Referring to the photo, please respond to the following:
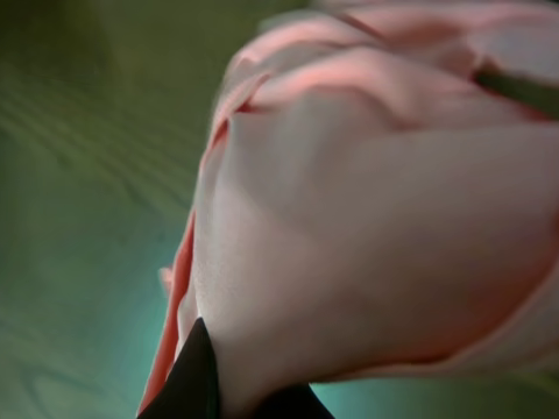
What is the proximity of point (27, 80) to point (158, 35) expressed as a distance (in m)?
0.146

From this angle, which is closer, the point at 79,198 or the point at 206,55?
the point at 206,55

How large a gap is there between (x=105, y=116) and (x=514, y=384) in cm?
34.7

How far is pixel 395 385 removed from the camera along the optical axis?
0.261 m

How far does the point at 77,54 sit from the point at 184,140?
0.131 metres

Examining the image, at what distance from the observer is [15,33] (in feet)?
1.065

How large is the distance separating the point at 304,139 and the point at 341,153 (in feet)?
0.076

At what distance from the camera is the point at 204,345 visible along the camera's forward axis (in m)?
0.075

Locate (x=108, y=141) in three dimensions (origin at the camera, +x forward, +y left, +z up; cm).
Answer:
(30.6, 14.5, 5.8)

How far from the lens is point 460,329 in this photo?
0.222 meters

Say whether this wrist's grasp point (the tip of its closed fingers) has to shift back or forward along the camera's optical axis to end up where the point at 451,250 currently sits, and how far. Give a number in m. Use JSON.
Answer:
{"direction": "forward", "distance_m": 0.122}

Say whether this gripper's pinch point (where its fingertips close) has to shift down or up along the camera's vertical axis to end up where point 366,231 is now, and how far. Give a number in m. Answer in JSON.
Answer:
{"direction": "up", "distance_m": 0.023}

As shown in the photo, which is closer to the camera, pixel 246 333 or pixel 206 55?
pixel 246 333

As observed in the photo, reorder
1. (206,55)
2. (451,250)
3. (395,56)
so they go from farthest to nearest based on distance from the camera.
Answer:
(206,55) → (395,56) → (451,250)

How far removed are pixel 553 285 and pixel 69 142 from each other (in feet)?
1.190

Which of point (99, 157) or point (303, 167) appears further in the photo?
point (99, 157)

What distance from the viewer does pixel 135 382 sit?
0.320 meters

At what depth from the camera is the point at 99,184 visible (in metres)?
0.312

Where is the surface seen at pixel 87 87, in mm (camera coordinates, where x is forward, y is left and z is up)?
(307, 164, 105)

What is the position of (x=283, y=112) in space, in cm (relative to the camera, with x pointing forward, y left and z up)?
(24.1, -0.2, 6.2)

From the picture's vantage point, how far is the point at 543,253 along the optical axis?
22.0 cm

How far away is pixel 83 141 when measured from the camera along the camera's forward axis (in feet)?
1.029

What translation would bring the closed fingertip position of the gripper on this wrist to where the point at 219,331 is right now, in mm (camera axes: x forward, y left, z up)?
(-12, 3, 8)

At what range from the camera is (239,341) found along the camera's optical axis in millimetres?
78

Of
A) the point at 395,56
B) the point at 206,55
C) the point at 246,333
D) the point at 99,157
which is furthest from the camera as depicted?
the point at 99,157

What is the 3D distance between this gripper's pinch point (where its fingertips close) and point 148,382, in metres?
0.269

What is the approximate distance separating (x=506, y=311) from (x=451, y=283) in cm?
3.7
